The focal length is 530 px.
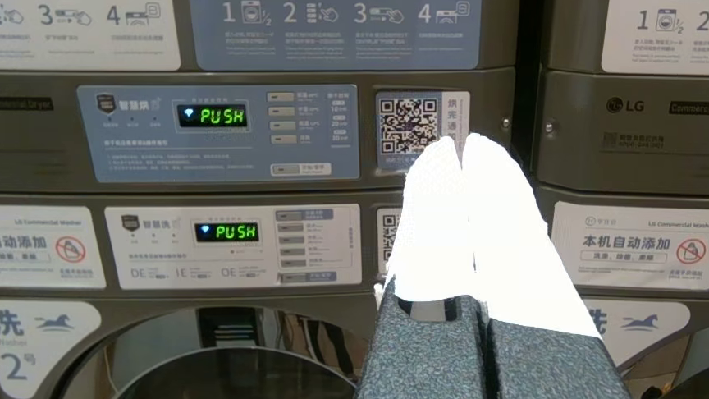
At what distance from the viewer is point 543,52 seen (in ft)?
1.814

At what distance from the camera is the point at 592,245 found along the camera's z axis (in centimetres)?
59.8

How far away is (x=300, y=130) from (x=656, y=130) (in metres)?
0.378

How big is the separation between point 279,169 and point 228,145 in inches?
2.30

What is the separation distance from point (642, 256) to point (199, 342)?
55.3cm

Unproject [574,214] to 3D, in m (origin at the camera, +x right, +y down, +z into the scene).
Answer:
(0.252, 0.017, 0.589)

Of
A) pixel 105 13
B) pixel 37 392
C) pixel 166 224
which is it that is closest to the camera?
pixel 105 13

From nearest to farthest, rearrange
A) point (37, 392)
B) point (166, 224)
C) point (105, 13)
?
1. point (105, 13)
2. point (166, 224)
3. point (37, 392)

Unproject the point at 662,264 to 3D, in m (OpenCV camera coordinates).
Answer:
(0.361, 0.077, 0.594)

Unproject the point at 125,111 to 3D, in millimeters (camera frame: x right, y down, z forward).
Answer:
(-234, -92, 578)

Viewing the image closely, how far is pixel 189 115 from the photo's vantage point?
576 millimetres

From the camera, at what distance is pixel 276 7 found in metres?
0.528

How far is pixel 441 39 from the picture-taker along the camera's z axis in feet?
1.760

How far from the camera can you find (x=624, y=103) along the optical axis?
1.728ft

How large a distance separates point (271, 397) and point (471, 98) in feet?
1.586

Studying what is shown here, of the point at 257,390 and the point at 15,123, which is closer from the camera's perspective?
the point at 15,123

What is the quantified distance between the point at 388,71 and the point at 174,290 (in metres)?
0.362

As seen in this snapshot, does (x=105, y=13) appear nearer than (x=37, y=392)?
Yes

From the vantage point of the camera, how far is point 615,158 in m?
0.553

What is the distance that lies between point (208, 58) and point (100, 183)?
0.189 m

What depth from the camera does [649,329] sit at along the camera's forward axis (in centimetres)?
63.1

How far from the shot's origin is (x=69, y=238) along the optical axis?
64.8 centimetres
